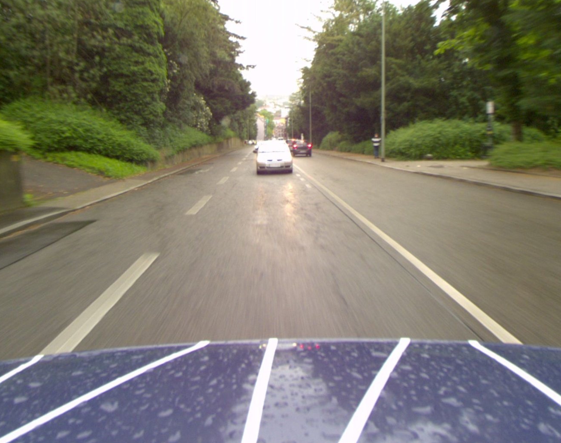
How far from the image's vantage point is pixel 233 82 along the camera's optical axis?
4119 cm

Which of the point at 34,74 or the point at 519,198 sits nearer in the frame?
the point at 519,198

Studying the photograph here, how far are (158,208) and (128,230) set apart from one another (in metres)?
2.53

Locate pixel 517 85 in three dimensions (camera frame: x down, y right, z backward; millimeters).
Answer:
(-5343, 9408, -14912)

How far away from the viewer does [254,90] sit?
45.4 metres

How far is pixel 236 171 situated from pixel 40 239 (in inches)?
553

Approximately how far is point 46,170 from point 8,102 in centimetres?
664

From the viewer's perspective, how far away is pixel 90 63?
20.9 meters

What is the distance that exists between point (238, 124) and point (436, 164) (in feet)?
200

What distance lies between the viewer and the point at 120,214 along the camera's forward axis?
986 centimetres

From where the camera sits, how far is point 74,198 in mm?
12038

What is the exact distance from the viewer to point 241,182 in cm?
1537

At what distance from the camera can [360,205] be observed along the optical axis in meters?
9.48

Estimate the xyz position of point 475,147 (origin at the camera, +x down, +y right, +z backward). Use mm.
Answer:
(-4304, 11281, -22424)

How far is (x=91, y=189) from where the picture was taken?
1391 cm

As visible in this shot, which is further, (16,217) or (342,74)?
(342,74)

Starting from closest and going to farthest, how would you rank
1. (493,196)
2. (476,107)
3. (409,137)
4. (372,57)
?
(493,196), (409,137), (476,107), (372,57)

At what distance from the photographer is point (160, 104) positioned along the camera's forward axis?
21.5 meters

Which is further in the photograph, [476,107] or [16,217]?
[476,107]

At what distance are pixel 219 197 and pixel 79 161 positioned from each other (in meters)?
8.30

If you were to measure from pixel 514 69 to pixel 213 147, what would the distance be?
36.2m

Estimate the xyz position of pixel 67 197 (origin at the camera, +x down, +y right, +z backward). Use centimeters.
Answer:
(-79, -667, -1216)

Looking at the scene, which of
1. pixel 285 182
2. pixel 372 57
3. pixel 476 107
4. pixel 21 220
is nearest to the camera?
pixel 21 220
